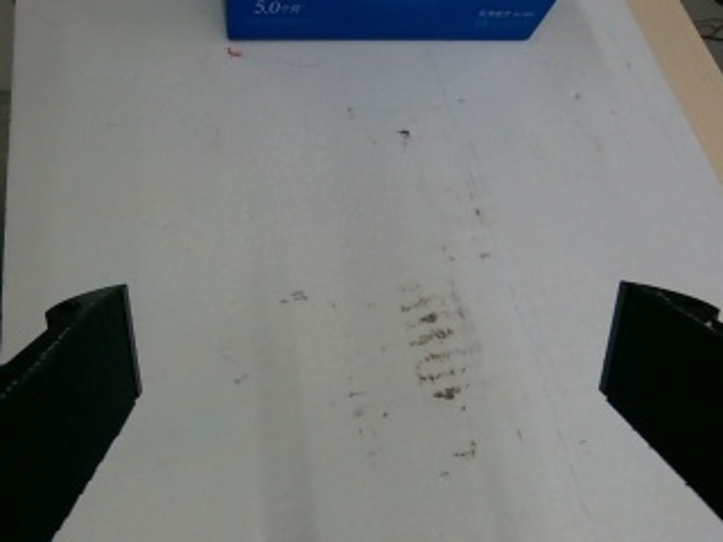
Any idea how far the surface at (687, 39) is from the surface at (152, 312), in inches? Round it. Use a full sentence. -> The Euclidean distance from the surface at (687, 39) to the surface at (152, 312) measures 20 in.
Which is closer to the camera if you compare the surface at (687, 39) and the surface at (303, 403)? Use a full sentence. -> Weighing the surface at (687, 39) against the surface at (303, 403) for camera distance, the nearer is the surface at (303, 403).
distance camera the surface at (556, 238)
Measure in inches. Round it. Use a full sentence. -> The distance from the camera to the surface at (556, 238) comes out to 14 in.
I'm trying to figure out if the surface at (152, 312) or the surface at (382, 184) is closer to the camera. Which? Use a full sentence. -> Of the two, the surface at (152, 312) and the surface at (382, 184), the one nearest the camera is the surface at (152, 312).
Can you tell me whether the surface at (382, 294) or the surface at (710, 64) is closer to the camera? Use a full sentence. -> Of the surface at (382, 294) and the surface at (710, 64), the lower depth value goes to the surface at (382, 294).
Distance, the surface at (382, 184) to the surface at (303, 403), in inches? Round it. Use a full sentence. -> The estimated distance from the surface at (303, 403) to the surface at (382, 184) is 6 in.
